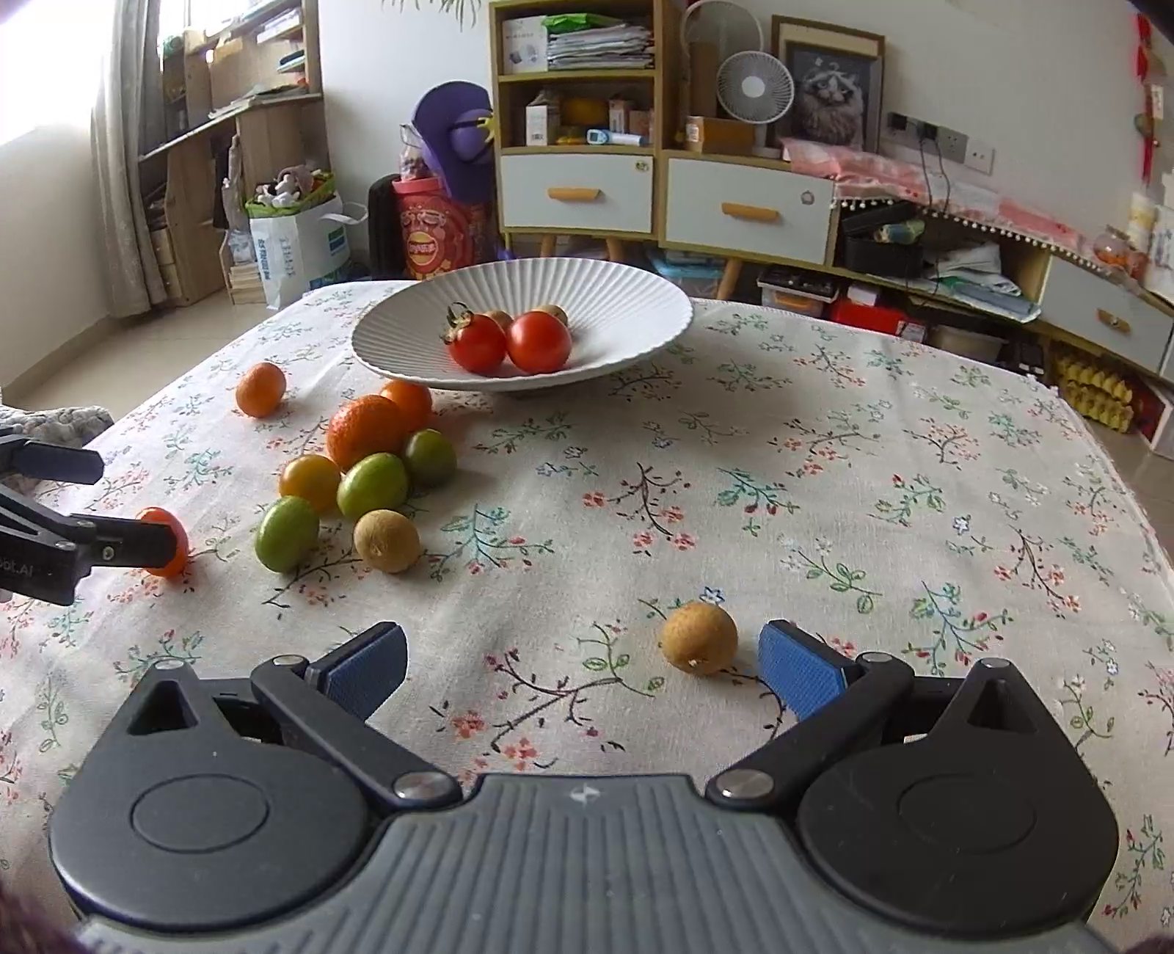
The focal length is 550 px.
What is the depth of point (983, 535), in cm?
21.7
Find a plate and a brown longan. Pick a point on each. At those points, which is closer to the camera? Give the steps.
Plate: at (624, 323), depth ≈ 33.9 cm
Brown longan: at (699, 637), depth ≈ 16.7 cm
Compare the depths: 16.7 < 33.9
Answer: brown longan
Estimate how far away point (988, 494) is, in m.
0.241
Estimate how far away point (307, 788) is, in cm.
5.1
